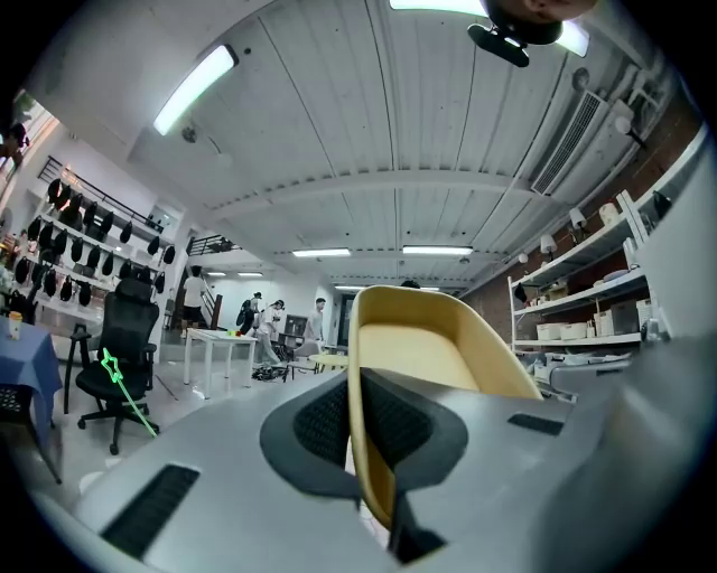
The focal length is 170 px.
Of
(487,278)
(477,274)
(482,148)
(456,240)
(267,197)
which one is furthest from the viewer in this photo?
(477,274)

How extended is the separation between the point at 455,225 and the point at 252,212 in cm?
372.6

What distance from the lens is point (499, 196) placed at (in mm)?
1791

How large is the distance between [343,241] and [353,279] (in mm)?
2071

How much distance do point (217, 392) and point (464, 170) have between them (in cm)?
428.4

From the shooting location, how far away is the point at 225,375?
7.387 ft

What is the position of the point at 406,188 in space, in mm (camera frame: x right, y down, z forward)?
(681, -1344, 2067)

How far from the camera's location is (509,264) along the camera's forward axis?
2.910 m

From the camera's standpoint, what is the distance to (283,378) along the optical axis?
2.713 m

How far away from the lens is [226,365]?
2.315 metres

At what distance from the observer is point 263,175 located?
1.944 m

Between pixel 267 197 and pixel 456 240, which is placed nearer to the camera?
pixel 267 197

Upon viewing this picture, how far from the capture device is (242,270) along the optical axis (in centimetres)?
521.1

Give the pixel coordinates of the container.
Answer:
(421,347)

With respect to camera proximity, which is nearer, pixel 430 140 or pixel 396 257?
pixel 430 140

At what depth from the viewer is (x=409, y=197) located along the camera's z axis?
221.3cm

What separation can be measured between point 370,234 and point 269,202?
193.0 cm

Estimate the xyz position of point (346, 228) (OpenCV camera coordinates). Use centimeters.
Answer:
(-18.2, -114.0, 320.4)
